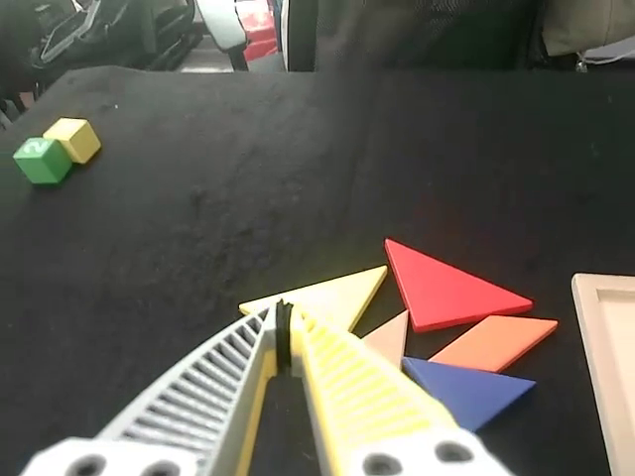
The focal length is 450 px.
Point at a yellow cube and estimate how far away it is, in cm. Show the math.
Pixel: (74, 139)
Endpoints: (65, 149), (88, 121)
Apparent size = sqrt((88 - 65)^2 + (149 - 121)^2) = 36 px
True size ≈ 3.3 cm
Distance from the camera = focal length * true size / apparent size = 450 * 3.3 / 36 = 41.2 cm
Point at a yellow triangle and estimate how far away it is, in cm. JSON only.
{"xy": [322, 298], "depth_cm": 28.4}
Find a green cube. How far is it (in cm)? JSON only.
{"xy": [43, 162], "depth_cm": 38.4}
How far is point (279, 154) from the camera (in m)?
0.391
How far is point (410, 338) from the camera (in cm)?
26.3
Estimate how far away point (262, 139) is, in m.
0.408
